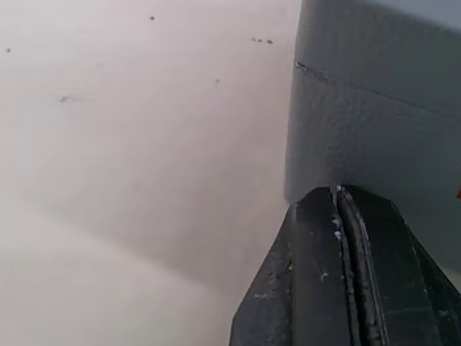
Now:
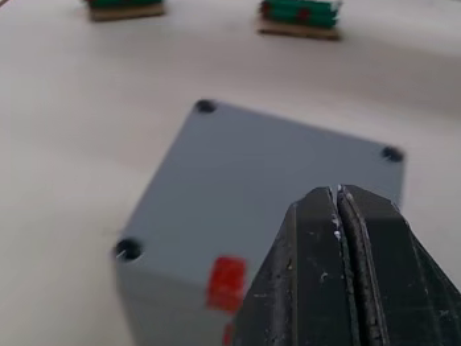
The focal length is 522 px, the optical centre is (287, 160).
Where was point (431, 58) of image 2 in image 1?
out of view
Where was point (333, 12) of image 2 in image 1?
out of view
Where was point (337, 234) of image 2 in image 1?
on the gripper
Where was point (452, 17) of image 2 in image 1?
out of view
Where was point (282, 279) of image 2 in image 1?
on the gripper
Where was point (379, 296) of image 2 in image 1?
on the gripper
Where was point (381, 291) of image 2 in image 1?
on the gripper
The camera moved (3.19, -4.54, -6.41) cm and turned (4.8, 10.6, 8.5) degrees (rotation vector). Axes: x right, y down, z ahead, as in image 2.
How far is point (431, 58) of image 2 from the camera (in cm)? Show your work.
In image 1: out of view, so can't triangulate
Estimated depth: about 31.8 cm
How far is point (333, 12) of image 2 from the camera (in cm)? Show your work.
In image 1: out of view, so can't triangulate
Estimated depth: about 31.2 cm
